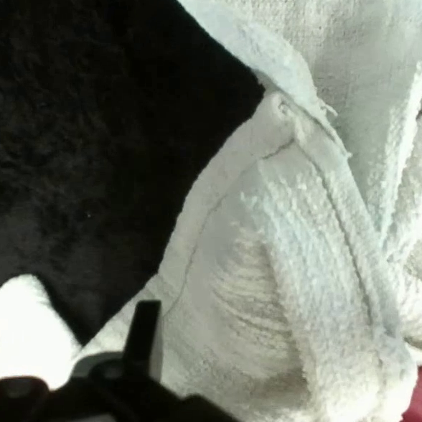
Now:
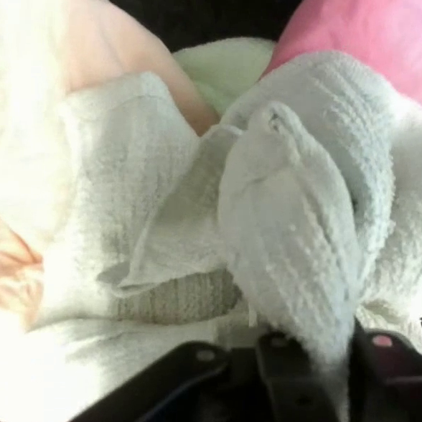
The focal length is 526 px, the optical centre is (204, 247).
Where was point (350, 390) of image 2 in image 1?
on the gripper
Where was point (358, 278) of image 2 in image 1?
moved
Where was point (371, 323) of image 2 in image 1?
moved
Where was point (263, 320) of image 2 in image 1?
moved
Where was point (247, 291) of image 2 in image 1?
moved
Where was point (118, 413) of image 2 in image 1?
on the gripper
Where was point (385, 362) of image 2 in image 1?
on the gripper
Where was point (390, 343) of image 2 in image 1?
on the gripper
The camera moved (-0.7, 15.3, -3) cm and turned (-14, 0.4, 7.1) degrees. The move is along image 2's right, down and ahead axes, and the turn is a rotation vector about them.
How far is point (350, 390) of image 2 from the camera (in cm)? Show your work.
In image 1: it moves with the camera, so can't triangulate
Estimated depth ≈ 13.3 cm
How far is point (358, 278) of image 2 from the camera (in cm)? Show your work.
In image 1: it moved, so can't triangulate
Estimated depth ≈ 13.5 cm
